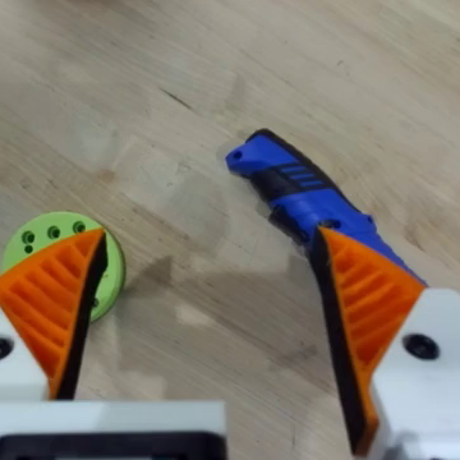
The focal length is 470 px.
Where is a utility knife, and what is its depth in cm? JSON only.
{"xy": [308, 202], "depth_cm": 33.1}
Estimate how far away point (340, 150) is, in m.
0.375
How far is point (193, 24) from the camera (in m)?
0.386
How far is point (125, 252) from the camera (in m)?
0.360
